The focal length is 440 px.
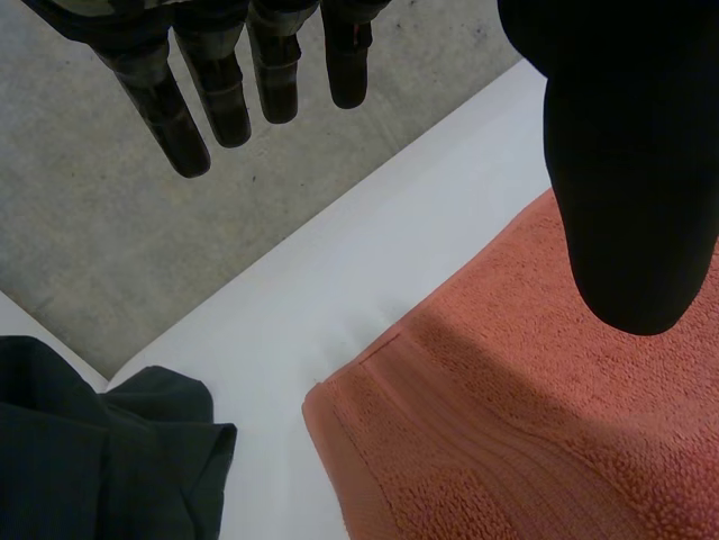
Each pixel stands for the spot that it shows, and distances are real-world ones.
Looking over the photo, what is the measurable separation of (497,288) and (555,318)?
0.050 m

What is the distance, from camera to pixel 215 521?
0.814 ft

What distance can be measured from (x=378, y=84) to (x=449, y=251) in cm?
42.5

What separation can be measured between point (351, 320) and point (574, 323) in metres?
0.173

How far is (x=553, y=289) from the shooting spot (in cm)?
24.4

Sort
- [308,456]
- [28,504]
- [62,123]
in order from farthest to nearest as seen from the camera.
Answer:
1. [62,123]
2. [308,456]
3. [28,504]

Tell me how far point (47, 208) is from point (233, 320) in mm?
309

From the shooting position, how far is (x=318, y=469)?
239mm

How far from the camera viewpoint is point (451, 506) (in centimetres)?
18.0

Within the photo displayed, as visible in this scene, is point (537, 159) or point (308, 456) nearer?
point (308, 456)

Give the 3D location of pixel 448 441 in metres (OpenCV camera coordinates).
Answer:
(0.041, 0.079, 0.206)

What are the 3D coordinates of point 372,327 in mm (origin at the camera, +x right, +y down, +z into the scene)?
(9, 39, 320)

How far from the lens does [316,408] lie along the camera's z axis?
28.2 centimetres

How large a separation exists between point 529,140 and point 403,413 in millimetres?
310

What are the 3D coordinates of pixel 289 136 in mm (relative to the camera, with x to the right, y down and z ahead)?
(-105, -202, 650)

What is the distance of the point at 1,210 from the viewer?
22.34 inches

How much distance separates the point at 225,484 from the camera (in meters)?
0.274

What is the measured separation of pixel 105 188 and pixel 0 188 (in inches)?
4.71

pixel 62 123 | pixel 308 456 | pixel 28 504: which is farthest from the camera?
pixel 62 123

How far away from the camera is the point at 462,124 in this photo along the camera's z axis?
0.612 m

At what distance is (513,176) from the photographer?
1.249 ft

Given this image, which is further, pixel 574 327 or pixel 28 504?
pixel 574 327

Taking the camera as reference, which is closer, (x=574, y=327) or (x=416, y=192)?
(x=574, y=327)
